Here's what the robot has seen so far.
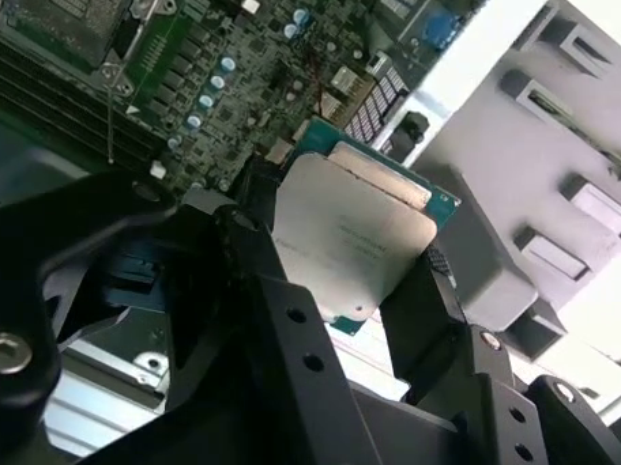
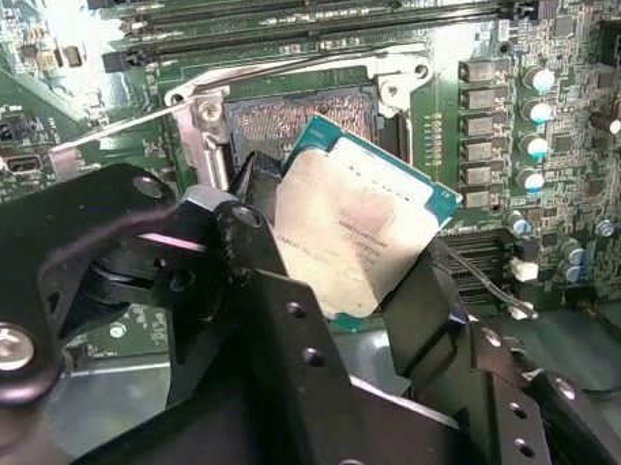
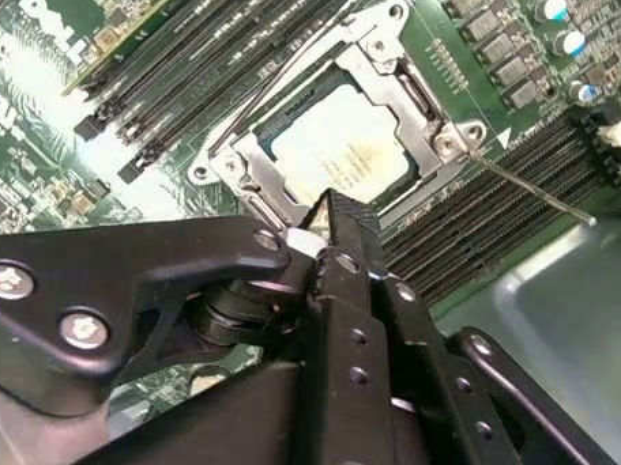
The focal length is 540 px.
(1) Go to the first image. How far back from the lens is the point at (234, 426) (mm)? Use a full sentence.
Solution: The point at (234, 426) sits 74 millimeters from the camera.
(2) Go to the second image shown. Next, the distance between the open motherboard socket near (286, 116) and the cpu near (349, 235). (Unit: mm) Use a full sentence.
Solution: The actual distance between the open motherboard socket near (286, 116) and the cpu near (349, 235) is close to 84 millimeters.
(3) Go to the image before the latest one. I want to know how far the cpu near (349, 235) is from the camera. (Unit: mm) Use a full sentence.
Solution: The distance between the lens and the cpu near (349, 235) is 146 millimeters.
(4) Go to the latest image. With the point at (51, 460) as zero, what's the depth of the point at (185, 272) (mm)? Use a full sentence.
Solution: The depth of the point at (185, 272) exceeds that of the point at (51, 460) by 31 millimeters.
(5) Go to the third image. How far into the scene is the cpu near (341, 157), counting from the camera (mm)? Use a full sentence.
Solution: Seen from the camera, the cpu near (341, 157) lies at a depth of 210 millimeters.
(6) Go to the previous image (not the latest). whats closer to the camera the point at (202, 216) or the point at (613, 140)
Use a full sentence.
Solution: When the point at (202, 216) and the point at (613, 140) are compared by distance to the camera, the closer is the point at (202, 216).
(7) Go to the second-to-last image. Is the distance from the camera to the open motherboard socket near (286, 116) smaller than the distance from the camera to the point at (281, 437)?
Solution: no
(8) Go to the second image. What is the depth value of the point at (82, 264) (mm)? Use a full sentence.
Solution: The range from the camera to the point at (82, 264) is 89 millimeters.
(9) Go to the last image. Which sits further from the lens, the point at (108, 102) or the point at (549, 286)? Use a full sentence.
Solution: Of the point at (549, 286) and the point at (108, 102), the more remote from the camera is the point at (549, 286).
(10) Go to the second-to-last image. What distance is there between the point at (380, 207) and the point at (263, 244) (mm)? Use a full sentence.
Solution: As the crow flies, the point at (380, 207) to the point at (263, 244) is 43 millimeters.
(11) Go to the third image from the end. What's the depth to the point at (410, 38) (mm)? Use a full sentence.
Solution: The point at (410, 38) lies at roughly 213 millimeters from the camera.
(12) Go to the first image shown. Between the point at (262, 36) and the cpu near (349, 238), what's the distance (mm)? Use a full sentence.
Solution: The segment joining the point at (262, 36) and the cpu near (349, 238) has a length of 210 millimeters.
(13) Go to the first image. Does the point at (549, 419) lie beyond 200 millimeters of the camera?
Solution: no
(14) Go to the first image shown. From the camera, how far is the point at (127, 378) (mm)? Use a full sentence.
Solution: The depth of the point at (127, 378) is 242 millimeters.
